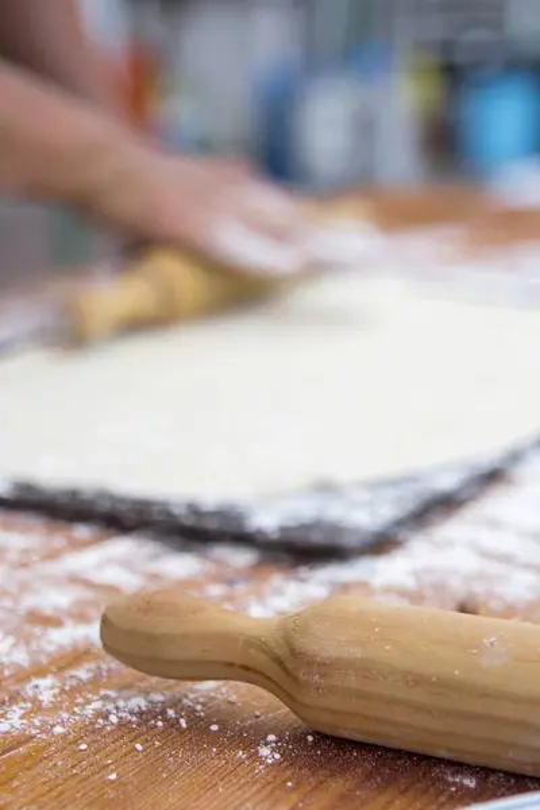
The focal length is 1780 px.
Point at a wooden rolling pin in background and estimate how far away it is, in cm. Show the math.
Position in the image: (193, 282)
Opposite edges: (69, 323), (366, 220)
Apparent size = sqrt((366 - 69)^2 + (323 - 220)^2) = 314 px
True size: about 29.0 cm
Distance from the camera = focal length * true size / apparent size = 1780 * 29.0 / 314 = 164.4 cm
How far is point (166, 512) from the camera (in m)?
1.14
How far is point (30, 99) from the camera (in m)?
1.64
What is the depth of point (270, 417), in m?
1.31
